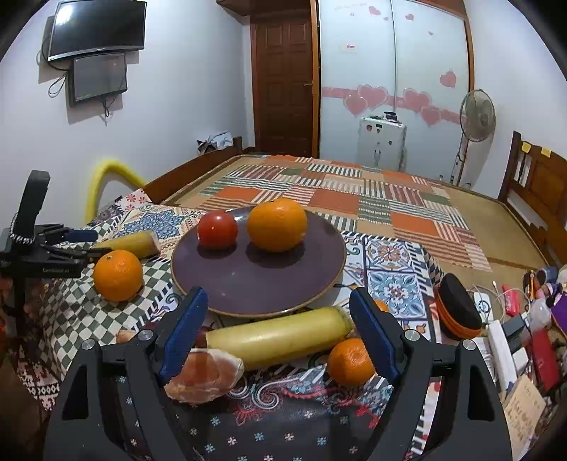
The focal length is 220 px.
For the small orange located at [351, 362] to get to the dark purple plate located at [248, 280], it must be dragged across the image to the left.
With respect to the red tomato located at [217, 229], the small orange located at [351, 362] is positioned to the right in the frame.
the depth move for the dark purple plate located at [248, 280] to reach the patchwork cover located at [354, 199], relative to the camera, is farther
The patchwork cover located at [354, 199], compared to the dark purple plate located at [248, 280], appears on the right side in the image.
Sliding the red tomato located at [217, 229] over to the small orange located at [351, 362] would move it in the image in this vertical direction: down.
